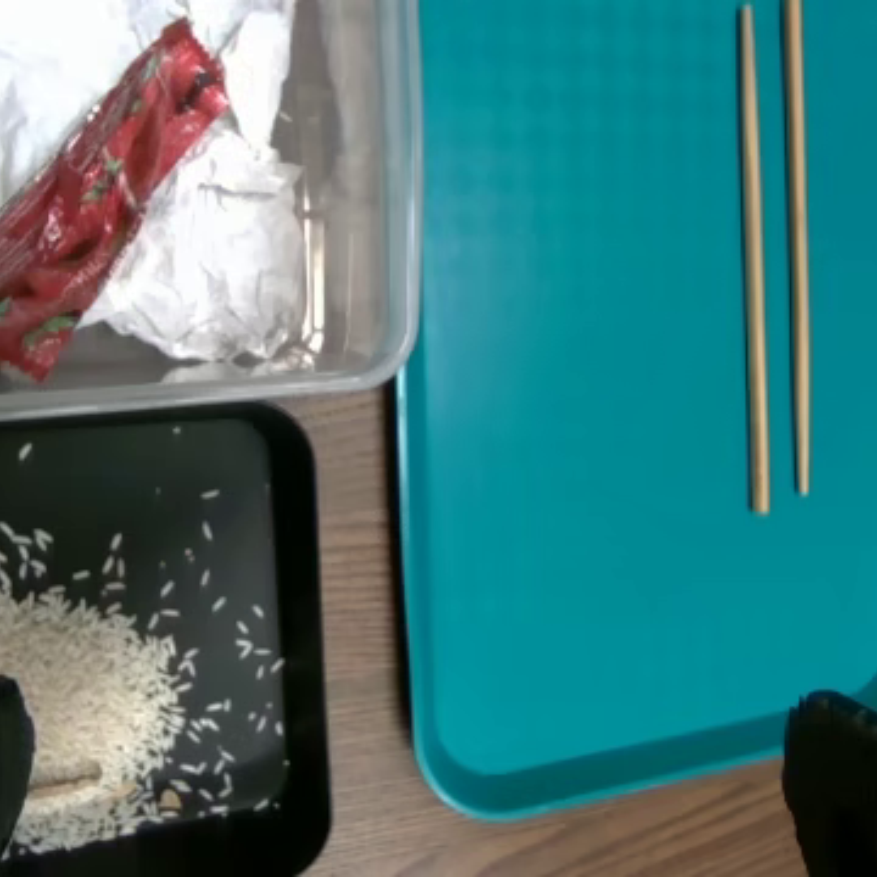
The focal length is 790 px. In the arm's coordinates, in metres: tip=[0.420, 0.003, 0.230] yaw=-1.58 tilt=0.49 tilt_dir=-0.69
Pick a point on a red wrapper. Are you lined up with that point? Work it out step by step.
Red wrapper: pixel (23, 276)
Where the gripper would land: (222, 478)
Error right in the picture ≈ -0.064 m
Error up in the picture ≈ 0.071 m
Picture right, in the arm's axes = (cos(yaw), sin(yaw)) = (cos(-1.58), sin(-1.58)) = (-0.009, -1.000)
Picture up, in the arm's axes = (-sin(yaw), cos(yaw)) = (1.000, -0.009)
Move = error right · picture right + error up · picture up = -0.064 · (-0.009, -1.000) + 0.071 · (1.000, -0.009) = (0.072, 0.063) m
Target = tip + move = (0.420, 0.003) + (0.072, 0.063) = (0.492, 0.066) m
Length of the move = √(0.072² + 0.063²) = 0.096 m
Lined up (within 0.02 m)? 0.096 ≥ 0.02, so no
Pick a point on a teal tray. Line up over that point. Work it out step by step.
Teal tray: pixel (634, 617)
Where the gripper would land: (222, 478)
Error right in the picture ≈ 0.196 m
Error up in the picture ≈ -0.075 m
Picture right, in the arm's axes = (cos(yaw), sin(yaw)) = (cos(-1.58), sin(-1.58)) = (-0.009, -1.000)
Picture up, in the arm's axes = (-sin(yaw), cos(yaw)) = (1.000, -0.009)
Move = error right · picture right + error up · picture up = 0.196 · (-0.009, -1.000) + (-0.075) · (1.000, -0.009) = (-0.077, -0.195) m
Target = tip + move = (0.420, 0.003) + (-0.077, -0.195) = (0.343, -0.192) m
Length of the move = √((-0.077)² + (-0.195)²) = 0.210 m
Lined up before moving (within 0.02 m)? 0.210 ≥ 0.02, so no
